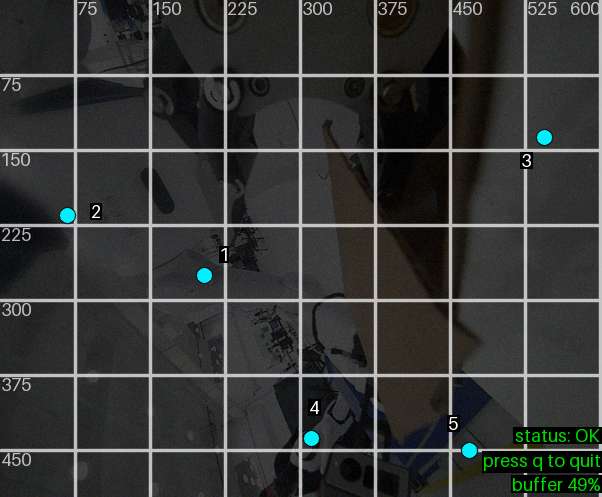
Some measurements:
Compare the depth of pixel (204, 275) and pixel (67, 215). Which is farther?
Pixel (204, 275).
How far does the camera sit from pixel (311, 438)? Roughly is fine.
Around 72 inches.
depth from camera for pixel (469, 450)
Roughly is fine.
Around 68 inches.
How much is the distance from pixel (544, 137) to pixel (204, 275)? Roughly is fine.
Around 25 inches.
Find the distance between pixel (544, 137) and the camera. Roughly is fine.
Around 9 inches.
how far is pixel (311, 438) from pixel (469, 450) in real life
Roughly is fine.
Around 53 inches.
